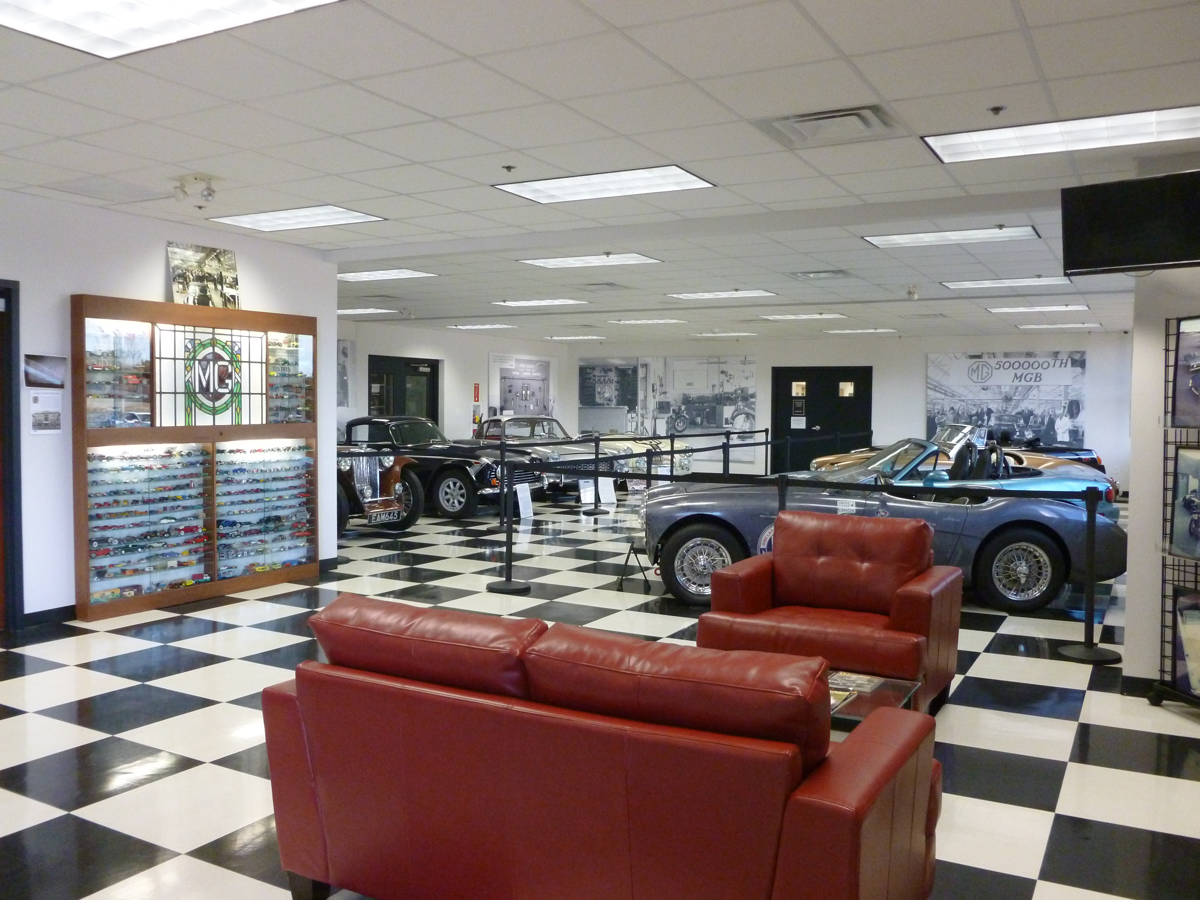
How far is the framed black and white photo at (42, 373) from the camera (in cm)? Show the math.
Endpoints: (23, 371), (66, 371)
Physical size ≈ 27.8 cm
Apparent size = 66 - 23 = 43 px
Focal length ≈ 970 px
Depth = focal length × physical size / apparent size = 970 × 27.8 / 43 = 627.1 cm
